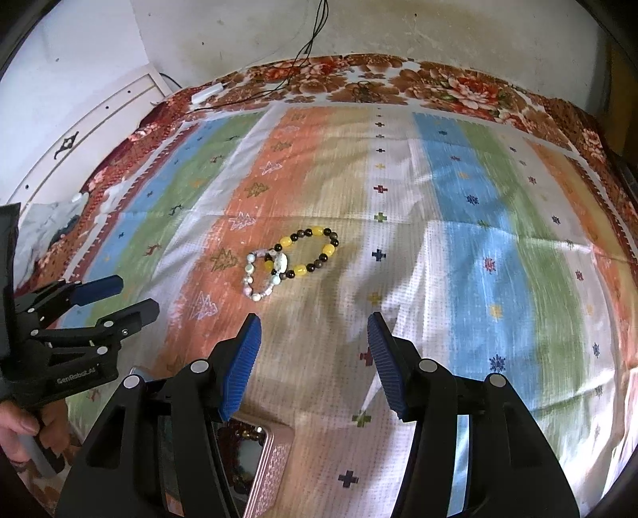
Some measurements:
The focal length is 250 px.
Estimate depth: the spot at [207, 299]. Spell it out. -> twenty-six centimetres
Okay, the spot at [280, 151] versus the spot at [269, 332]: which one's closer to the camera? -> the spot at [269, 332]
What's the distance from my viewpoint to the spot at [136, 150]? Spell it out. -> sixty centimetres
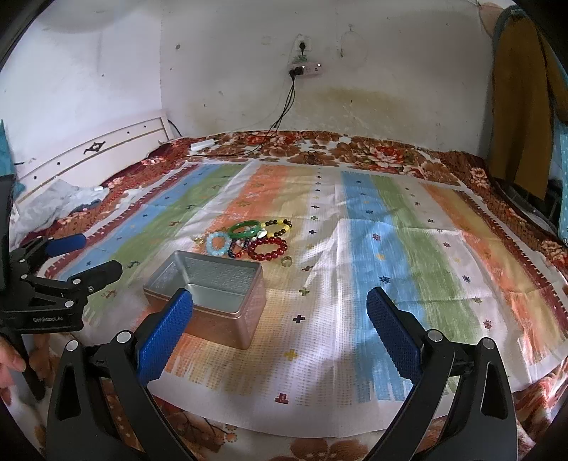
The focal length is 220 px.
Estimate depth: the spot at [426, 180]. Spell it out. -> seventy-eight centimetres
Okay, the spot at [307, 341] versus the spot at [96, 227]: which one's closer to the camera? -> the spot at [307, 341]
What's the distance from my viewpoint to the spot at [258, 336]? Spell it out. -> twenty-five centimetres
